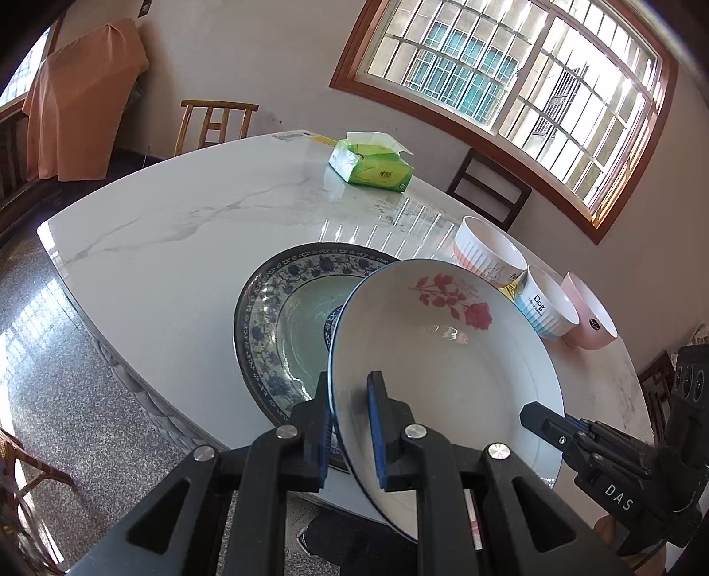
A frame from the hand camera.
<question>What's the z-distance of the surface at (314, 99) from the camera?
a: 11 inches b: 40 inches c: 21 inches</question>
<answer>b: 40 inches</answer>
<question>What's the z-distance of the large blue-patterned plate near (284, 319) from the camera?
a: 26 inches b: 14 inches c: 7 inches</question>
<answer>c: 7 inches</answer>
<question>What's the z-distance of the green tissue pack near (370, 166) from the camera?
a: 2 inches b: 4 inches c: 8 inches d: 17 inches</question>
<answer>d: 17 inches</answer>
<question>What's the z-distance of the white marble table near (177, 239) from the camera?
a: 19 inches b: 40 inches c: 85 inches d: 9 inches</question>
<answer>d: 9 inches</answer>
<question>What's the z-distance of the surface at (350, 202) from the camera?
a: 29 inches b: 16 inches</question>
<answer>b: 16 inches</answer>
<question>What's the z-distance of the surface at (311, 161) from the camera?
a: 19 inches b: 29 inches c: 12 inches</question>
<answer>a: 19 inches</answer>
